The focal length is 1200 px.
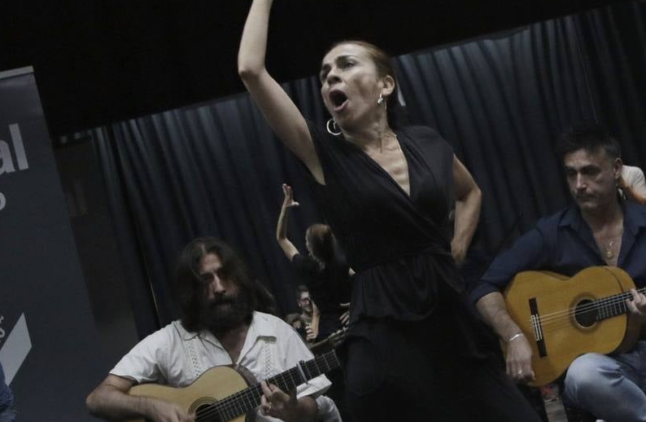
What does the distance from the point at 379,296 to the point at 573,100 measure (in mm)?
5297

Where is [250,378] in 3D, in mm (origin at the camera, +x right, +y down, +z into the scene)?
(-251, 576, 4103)

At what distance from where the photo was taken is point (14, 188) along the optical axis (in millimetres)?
4535

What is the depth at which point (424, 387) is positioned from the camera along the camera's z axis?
7.95ft

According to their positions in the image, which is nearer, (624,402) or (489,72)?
(624,402)

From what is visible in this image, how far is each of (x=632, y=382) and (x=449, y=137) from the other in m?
3.58

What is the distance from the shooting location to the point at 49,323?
4.47 metres

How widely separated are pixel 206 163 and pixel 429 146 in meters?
4.69

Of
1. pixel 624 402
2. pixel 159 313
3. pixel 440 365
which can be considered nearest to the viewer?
pixel 440 365

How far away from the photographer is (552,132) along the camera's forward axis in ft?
24.8

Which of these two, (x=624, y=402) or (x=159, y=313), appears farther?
(x=159, y=313)

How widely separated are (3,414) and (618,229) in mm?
2210

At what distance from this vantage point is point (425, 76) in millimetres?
7403

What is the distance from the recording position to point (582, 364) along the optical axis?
4.06 m

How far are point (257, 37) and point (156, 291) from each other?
15.2ft

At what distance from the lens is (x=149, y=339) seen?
4210 millimetres

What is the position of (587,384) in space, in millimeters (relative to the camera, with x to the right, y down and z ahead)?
(888, 580, 4013)

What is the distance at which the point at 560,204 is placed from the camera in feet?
24.6

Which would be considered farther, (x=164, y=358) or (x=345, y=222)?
(x=164, y=358)

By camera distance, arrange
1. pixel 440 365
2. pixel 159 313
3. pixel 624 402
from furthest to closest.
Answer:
pixel 159 313 > pixel 624 402 > pixel 440 365

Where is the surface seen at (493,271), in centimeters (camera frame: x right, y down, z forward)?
(60, 22, 426)

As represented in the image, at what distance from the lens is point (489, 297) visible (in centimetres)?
414

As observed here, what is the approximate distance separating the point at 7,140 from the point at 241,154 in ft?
9.39
